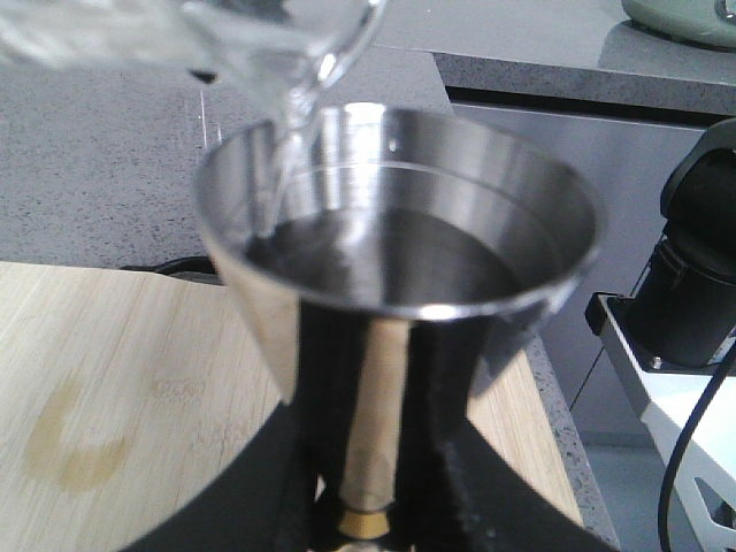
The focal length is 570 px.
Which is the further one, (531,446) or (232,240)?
(531,446)

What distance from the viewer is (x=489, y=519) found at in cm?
6.7

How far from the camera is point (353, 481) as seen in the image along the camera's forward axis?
0.266 ft

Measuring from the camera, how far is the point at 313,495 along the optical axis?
0.236ft

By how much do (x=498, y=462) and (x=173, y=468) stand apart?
0.513 ft

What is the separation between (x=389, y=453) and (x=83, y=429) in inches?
6.79

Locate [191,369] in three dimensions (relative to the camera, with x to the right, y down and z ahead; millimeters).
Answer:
(-73, 48, 235)

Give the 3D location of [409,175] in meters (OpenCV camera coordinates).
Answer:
(0.009, -0.016, 0.118)

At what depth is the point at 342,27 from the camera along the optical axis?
90 millimetres

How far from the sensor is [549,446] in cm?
22.6

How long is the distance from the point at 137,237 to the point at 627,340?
36.5 cm

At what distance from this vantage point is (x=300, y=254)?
0.114 metres

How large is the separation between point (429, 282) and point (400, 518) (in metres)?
0.060

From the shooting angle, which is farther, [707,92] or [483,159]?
[707,92]

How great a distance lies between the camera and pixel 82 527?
0.181 meters

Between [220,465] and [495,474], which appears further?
[220,465]

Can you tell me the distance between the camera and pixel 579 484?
0.758ft
